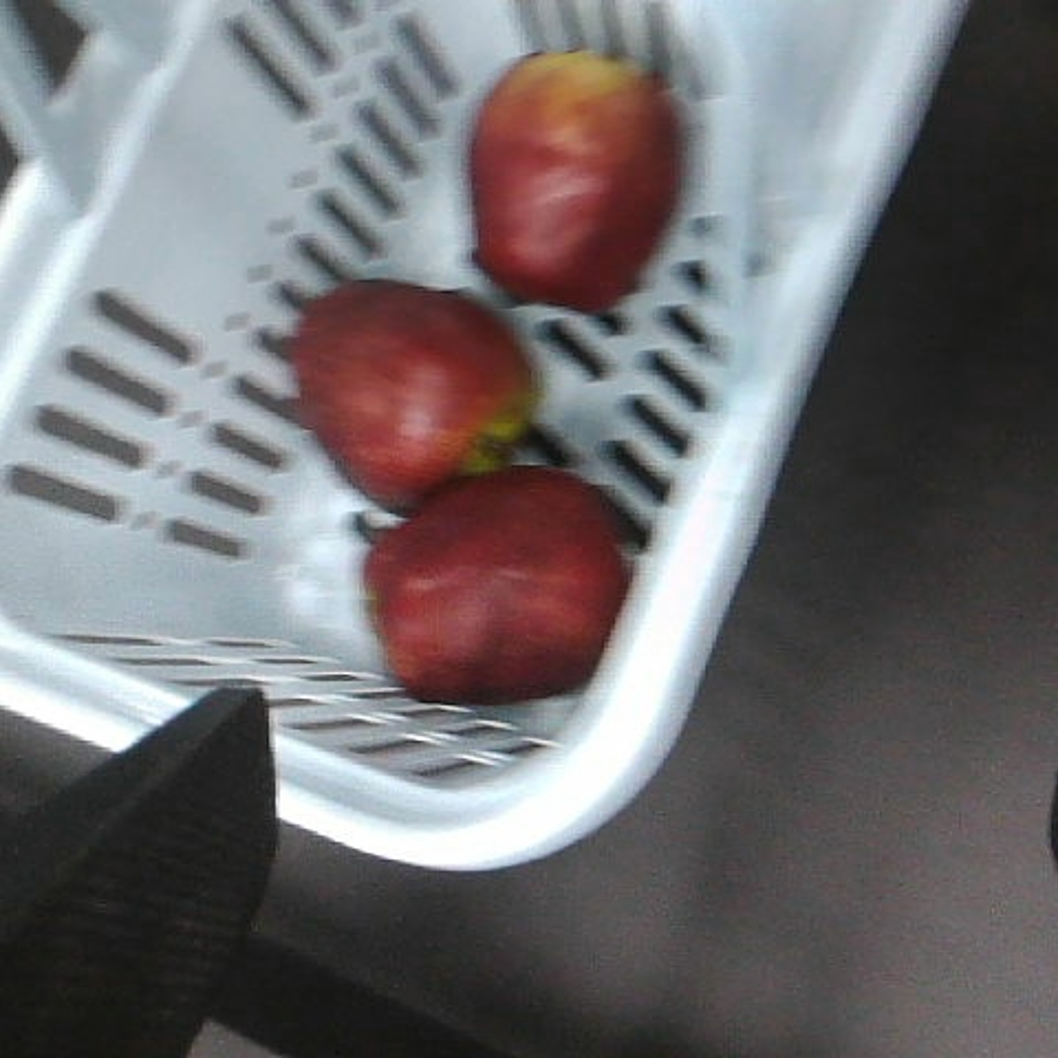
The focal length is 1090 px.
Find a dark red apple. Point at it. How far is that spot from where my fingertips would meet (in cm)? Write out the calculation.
Where the fingertips would meet: pixel (673, 769), depth ≈ 12.0 cm
Dark red apple: pixel (497, 589), depth ≈ 30.7 cm
Forward = object depth - fingertip depth = 30.7 - 12.0 = 18.7 cm
Right of the fingertips ≈ -4.9 cm
Down from the fingertips ≈ -0.4 cm
Straight-line distance = √(forward² + right² + down²) = √(18.7² + (-4.9)² + (-0.4)²) = 19.3 cm
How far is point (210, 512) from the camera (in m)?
0.334
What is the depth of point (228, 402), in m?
0.328
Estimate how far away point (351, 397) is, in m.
0.337
